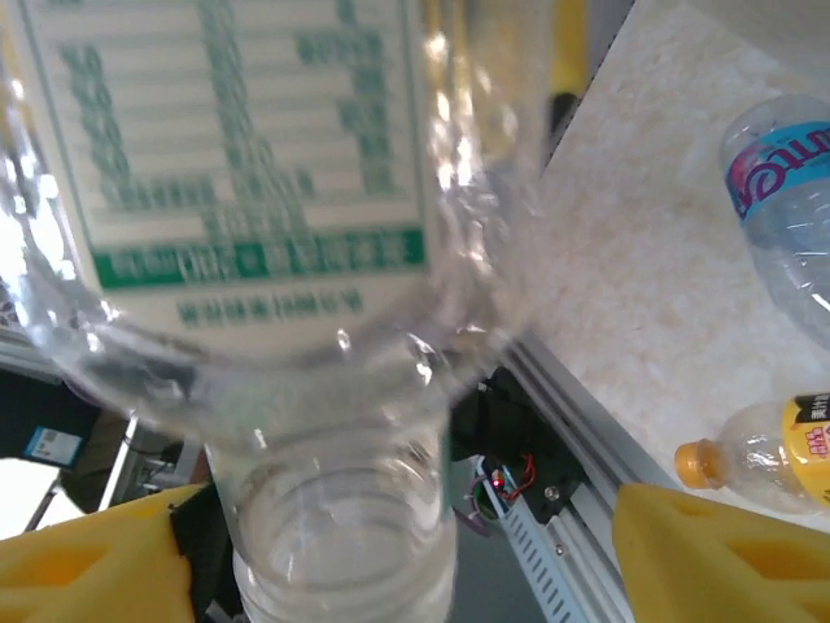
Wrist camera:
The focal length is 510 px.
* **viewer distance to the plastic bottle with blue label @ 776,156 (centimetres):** 31.3
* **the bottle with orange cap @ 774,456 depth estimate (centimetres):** 27.1
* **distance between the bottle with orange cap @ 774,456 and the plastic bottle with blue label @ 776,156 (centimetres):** 18.2
